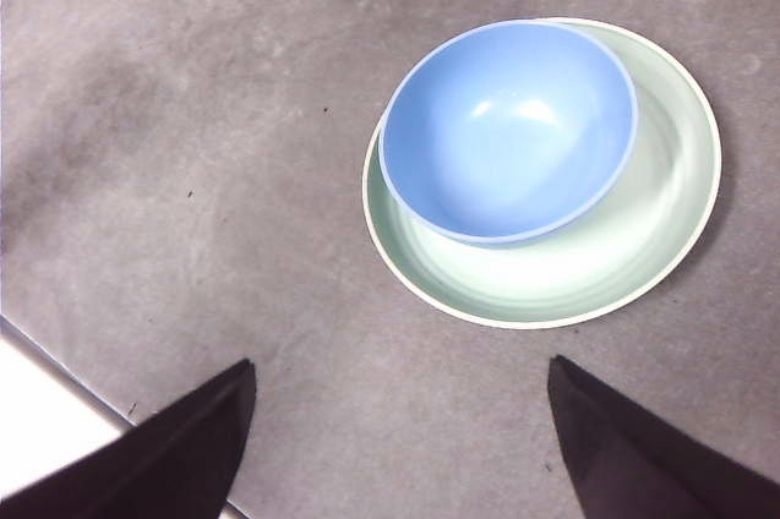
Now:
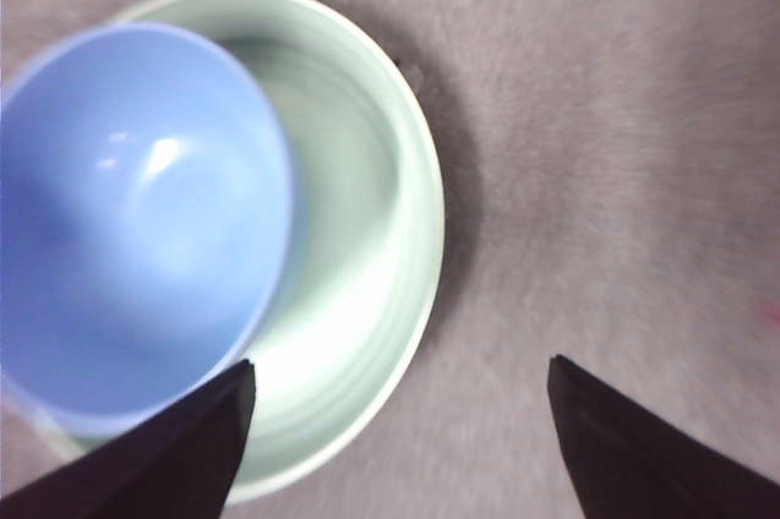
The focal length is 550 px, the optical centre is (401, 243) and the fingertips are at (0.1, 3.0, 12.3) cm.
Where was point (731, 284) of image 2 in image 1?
out of view
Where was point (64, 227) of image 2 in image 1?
[426, 135]
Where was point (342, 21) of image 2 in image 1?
[662, 52]
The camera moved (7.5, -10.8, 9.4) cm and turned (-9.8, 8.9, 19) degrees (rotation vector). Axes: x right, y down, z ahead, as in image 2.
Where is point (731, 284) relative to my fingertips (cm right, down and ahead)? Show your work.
In image 1: out of view, so can't triangulate
Depth ≈ 19.4 cm
Right of the camera = (x − centre x) × depth / focal length = (731 − 401) × 19.4 / 550 = 11.6 cm
Down from the camera = (y − centre y) × depth / focal length = (284 − 243) × 19.4 / 550 = 1.4 cm
From the fingertips = (right, down, depth) − fingertips = (11.6, 1.4, 19.4) − (0.1, 3.0, 12.3) = (11.5, -1.6, 7.1) cm
Between the fingers? no
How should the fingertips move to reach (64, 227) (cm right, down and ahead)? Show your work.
In image 1: (426, 135)
Lens distortion: small
With the camera's turn undone = (426, 135) rotated by (9.8, -8.9, -19) degrees = (286, 45)
Parallax in x = 286 − 64 = 222 px
Pixels from centre = 286 − 401 = -115 px
Depth = (focal length × move right − pixels from centre × move ahead) / parallax = (550 × 7.5 − (-115) × 9.4) / 222 = (4125 − (-1081)) / 222 = 5206 / 222 = 23.5 cm
Right of the camera = (x − centre x) × depth / focal length = (64 − 401) × 23.5 / 550 = -14.4 cm
Down from the camera = (y − centre y) × depth / focal length = (227 − 243) × 23.5 / 550 = -0.7 cm
From the fingertips = (right, down, depth) − fingertips = (-14.4, -0.7, 23.5) − (0.1, 3.0, 12.3) = (-14.5, -3.7, 11.2) cm
Between the fingers? no
